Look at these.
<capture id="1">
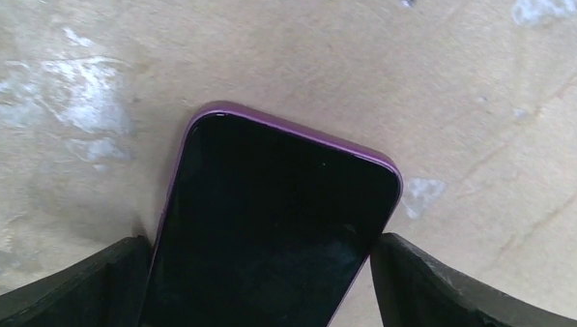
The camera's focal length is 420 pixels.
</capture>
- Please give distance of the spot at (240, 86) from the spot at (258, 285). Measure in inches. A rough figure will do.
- 3 inches
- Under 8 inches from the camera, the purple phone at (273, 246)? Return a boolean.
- true
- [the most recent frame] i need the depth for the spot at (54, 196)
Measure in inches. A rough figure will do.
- 5 inches
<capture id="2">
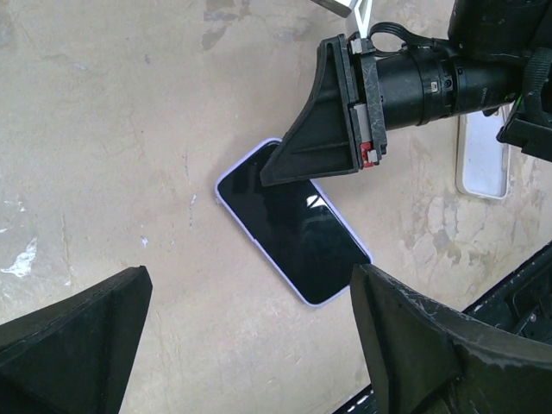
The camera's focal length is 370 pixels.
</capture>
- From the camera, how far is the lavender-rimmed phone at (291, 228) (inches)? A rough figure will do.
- 13 inches
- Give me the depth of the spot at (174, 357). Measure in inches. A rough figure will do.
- 12 inches
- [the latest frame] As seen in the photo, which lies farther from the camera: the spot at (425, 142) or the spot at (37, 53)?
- the spot at (425, 142)
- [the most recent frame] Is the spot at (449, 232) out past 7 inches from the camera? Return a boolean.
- true
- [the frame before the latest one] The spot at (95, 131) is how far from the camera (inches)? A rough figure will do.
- 5 inches
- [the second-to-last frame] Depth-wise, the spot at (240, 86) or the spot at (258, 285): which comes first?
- the spot at (240, 86)
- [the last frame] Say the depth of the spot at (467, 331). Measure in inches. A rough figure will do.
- 3 inches
